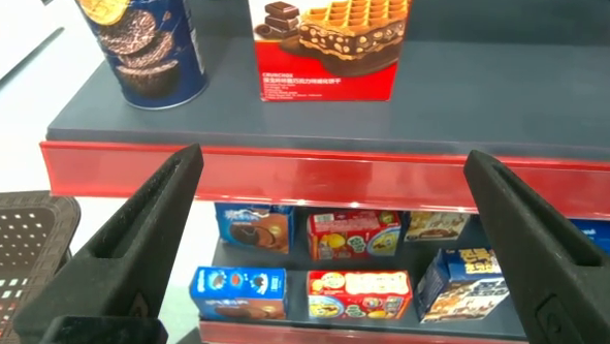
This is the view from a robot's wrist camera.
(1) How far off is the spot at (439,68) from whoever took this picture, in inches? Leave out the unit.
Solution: 10.9
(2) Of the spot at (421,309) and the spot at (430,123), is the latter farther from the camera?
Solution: nope
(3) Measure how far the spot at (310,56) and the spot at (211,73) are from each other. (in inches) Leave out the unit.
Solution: 3.8
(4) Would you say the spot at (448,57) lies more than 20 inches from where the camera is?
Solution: nope
